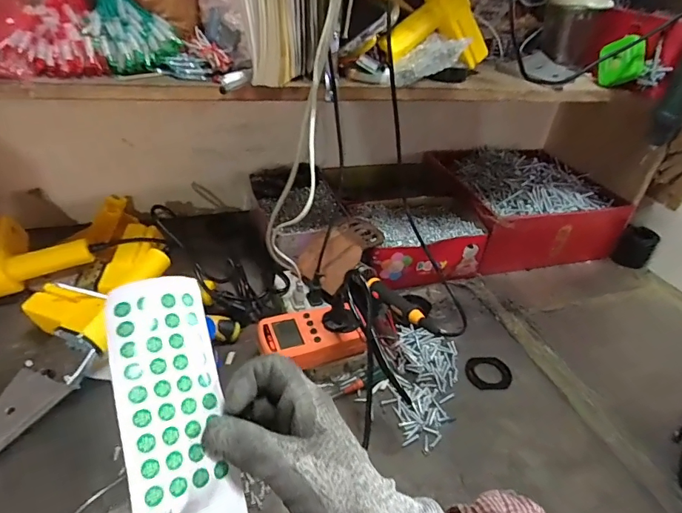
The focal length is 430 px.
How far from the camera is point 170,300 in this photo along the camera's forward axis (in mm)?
273

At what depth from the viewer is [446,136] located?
85.0 cm

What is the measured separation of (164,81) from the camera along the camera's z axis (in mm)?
448

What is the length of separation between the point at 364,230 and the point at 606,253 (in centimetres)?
48.1

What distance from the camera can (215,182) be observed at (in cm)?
77.3

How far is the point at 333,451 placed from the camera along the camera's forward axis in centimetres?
24.7

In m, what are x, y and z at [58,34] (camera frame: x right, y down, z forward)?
(-0.262, -0.206, 0.411)

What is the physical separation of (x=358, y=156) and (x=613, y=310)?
1.697 ft

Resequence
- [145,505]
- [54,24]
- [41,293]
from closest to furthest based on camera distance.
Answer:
[145,505]
[54,24]
[41,293]

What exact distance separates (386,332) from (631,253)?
511 millimetres

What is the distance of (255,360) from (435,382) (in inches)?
12.69

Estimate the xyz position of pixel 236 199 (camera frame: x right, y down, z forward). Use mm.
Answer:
(-191, -104, 802)

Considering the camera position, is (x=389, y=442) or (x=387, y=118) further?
(x=387, y=118)

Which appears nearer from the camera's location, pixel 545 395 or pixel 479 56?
pixel 545 395

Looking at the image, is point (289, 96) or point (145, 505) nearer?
point (145, 505)

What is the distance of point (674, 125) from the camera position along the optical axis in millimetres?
597

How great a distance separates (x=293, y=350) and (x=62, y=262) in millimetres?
347

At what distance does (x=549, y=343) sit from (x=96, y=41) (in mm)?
649

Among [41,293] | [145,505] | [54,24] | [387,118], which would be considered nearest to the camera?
[145,505]

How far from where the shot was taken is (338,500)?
23.4 centimetres

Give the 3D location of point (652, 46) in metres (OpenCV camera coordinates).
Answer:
(0.422, -0.284, 0.584)

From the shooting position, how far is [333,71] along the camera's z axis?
0.487 metres

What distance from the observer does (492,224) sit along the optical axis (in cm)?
69.4
